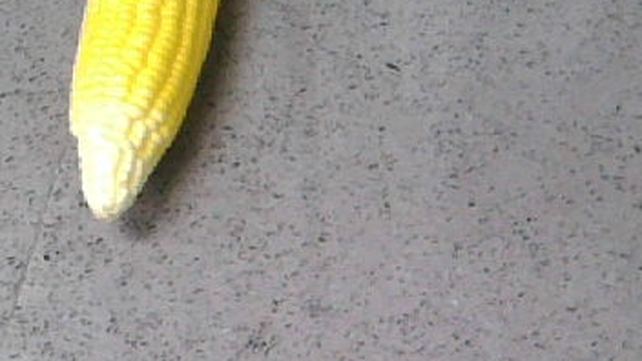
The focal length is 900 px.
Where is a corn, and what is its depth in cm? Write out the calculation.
Position in the image: (150, 10)
Edges: (87, 10), (209, 41)
Size in pixels = √((209 − 87)² + (41 − 10)²) = 126 px
Real size ≈ 4.5 cm
Depth = focal length × real size / size in pixels = 900 × 4.5 / 126 = 32.1 cm
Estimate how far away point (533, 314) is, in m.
0.295
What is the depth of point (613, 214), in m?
0.316
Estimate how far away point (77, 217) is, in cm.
32.5
